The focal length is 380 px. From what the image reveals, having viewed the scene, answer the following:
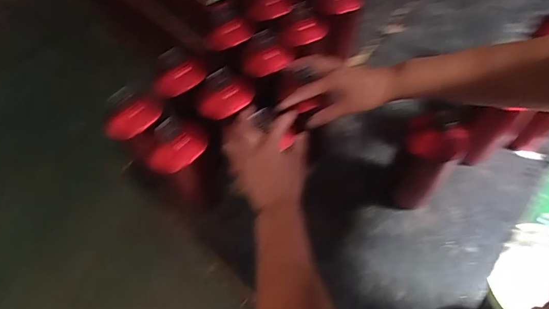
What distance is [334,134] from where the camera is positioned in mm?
728

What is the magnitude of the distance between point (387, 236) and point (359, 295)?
112mm

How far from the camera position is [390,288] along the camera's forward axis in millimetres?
582

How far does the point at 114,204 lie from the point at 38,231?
1.440 feet

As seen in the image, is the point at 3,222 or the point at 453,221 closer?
the point at 453,221

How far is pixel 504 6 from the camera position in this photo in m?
0.886

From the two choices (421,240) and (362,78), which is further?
(421,240)

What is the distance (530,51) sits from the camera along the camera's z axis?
1.385ft

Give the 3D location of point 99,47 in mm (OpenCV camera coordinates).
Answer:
(-727, -444, 1571)

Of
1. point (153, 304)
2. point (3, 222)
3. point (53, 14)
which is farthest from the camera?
point (3, 222)

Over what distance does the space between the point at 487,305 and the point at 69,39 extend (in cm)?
167.6

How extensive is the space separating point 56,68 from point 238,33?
1407 mm

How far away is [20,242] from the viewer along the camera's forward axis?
1936 mm

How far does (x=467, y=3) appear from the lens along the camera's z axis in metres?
0.907

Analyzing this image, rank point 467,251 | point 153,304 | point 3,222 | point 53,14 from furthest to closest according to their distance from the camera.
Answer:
point 3,222 > point 153,304 > point 53,14 > point 467,251

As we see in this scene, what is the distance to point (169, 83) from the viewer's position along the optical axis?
59.2cm

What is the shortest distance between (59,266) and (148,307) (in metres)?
0.569

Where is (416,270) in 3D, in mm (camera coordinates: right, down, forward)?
(217, 178, 597)

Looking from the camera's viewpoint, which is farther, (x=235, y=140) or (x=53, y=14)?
(x=53, y=14)

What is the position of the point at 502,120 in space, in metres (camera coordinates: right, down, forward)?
(0.339, -0.051, 0.575)

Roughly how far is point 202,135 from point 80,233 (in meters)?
1.737

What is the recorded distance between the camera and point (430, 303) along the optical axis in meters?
0.565

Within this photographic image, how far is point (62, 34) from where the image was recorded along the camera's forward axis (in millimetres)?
1527
